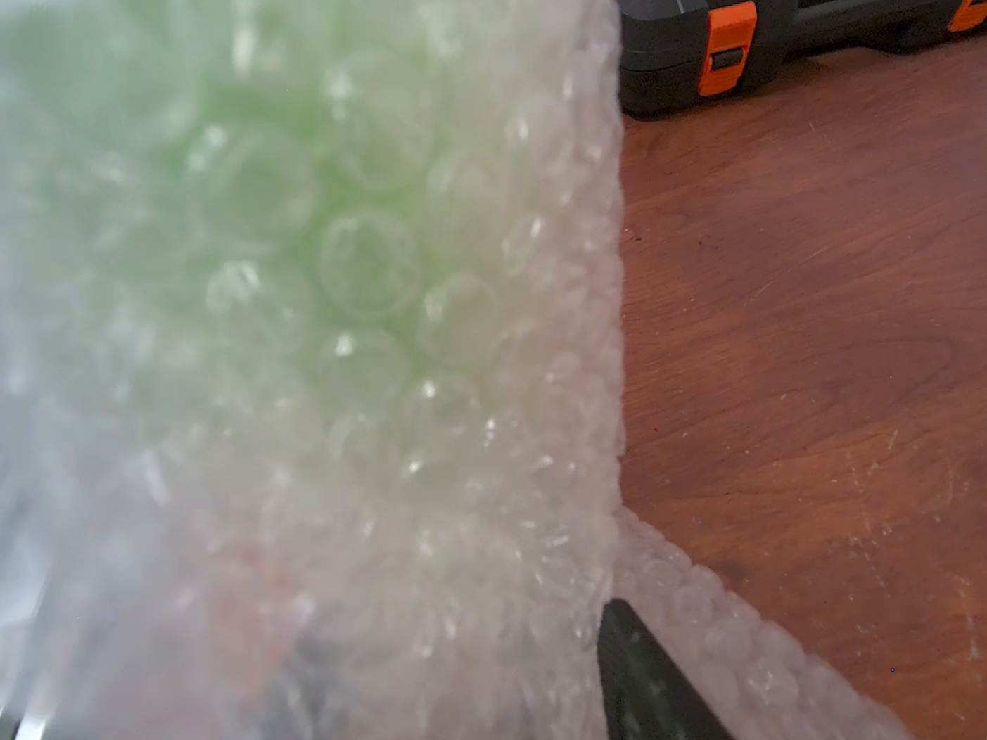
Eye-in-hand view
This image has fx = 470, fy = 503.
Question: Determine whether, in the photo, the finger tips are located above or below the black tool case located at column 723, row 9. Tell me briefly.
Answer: In the photo, the finger tips are below the black tool case located at column 723, row 9.

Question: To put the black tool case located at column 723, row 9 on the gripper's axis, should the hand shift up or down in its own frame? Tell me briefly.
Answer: It's up in the gripper's frame.

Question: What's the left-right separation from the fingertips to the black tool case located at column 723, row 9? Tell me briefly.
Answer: About 0.161 m to the right, I think.

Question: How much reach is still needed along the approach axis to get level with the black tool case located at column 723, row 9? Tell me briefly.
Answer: Looks like 0.319 m.

